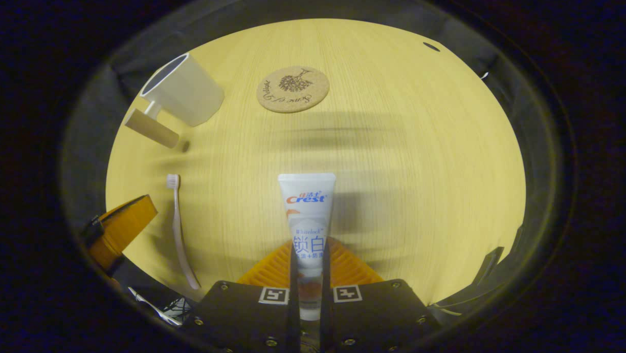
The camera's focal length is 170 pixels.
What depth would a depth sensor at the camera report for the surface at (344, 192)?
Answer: Around 0.147 metres
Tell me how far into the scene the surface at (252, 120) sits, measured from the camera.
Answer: Around 0.168 metres
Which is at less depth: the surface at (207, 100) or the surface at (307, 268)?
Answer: The surface at (307, 268)
